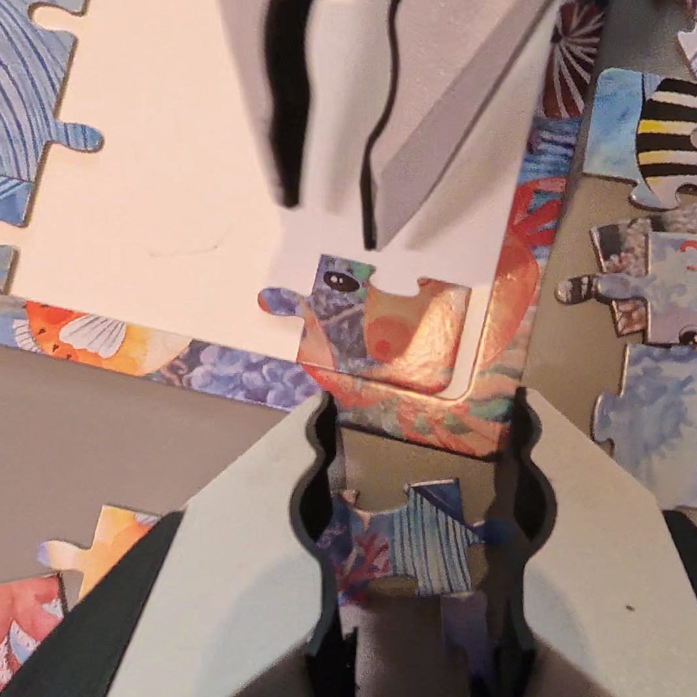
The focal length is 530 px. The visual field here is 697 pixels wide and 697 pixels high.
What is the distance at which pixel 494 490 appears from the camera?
0.149 meters

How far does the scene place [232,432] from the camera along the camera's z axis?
0.537 feet

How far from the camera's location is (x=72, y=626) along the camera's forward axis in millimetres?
72

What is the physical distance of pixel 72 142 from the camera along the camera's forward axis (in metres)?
0.189

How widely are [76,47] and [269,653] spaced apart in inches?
7.72

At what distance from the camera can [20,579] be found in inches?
6.33

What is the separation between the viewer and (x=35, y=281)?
0.182m

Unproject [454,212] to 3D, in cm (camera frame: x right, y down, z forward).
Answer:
(3.4, -3.9, 17.0)

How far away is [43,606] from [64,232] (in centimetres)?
11.1

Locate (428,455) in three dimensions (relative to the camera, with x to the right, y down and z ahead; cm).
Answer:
(2.5, 3.3, 15.4)

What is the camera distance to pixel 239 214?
179mm

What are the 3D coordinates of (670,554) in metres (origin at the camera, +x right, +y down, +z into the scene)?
(0.050, 0.032, 0.071)

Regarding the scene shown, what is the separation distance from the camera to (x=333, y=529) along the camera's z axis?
0.498 feet

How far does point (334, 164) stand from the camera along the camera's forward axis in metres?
0.178
